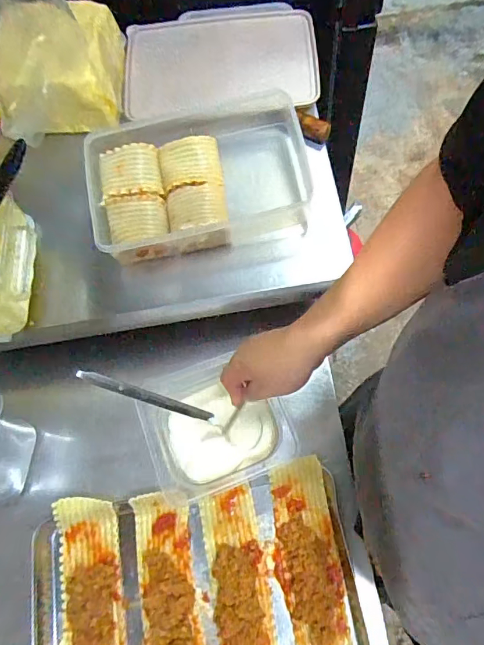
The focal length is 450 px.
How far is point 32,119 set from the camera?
2.188 feet

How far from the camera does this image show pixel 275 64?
69.1 cm

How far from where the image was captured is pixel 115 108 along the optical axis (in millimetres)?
670

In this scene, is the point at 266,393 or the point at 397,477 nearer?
the point at 397,477

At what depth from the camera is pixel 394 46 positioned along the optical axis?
1.804 m

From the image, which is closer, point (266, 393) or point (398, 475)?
point (398, 475)

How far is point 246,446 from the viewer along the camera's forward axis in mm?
594

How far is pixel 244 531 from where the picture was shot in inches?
23.43

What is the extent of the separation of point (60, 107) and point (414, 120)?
139.6 cm

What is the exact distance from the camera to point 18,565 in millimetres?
671

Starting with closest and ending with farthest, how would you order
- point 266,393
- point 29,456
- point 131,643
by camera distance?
point 266,393 < point 131,643 < point 29,456

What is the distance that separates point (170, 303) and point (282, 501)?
307 millimetres

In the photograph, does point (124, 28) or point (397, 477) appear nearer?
point (397, 477)

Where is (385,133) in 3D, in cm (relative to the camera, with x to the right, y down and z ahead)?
(53.5, -68.7, 165.1)

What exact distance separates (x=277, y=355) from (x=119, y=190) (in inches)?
12.72

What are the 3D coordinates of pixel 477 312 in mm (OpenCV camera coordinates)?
(137, -5, 251)

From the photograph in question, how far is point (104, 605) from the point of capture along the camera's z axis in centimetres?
56.7

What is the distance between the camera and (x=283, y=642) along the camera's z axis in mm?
540

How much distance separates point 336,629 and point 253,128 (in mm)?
677

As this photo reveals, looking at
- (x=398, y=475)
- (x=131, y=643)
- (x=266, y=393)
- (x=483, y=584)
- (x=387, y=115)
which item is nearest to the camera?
(x=483, y=584)

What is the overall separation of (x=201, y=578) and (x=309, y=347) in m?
0.346

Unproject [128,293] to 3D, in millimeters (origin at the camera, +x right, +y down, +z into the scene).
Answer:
(-148, -37, 626)

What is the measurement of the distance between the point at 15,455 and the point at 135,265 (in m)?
0.313
